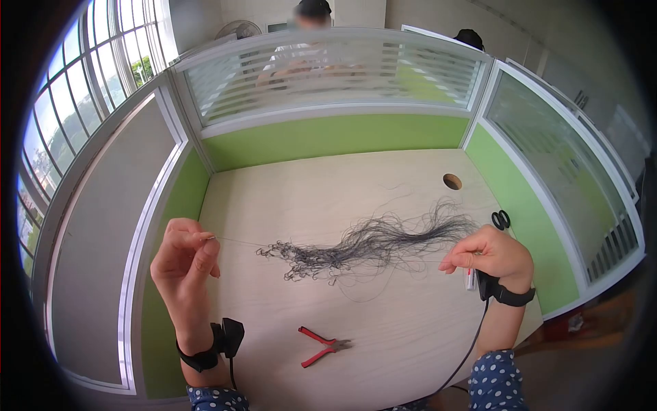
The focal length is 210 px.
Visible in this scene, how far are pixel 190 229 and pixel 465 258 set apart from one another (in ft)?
0.982

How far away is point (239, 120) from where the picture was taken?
464mm

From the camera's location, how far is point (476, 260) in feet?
0.692

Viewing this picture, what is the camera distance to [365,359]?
274 millimetres

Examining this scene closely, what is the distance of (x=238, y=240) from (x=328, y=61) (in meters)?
0.968

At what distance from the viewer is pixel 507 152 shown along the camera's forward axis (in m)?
0.401

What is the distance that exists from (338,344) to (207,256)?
26.4 cm

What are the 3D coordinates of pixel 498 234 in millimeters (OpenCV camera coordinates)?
(182, 33, 192)

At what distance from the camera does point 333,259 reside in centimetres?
39.2

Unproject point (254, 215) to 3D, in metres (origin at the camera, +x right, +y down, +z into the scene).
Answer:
(-0.192, 0.019, 0.442)

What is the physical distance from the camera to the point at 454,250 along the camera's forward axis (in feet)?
0.764

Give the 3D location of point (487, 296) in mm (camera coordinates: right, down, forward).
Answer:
(222, 135, 240)

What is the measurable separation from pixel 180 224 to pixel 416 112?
0.584 meters

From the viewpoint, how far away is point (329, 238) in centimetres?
41.8

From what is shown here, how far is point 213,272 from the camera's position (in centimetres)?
16.9

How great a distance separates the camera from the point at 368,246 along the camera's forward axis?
40.8cm
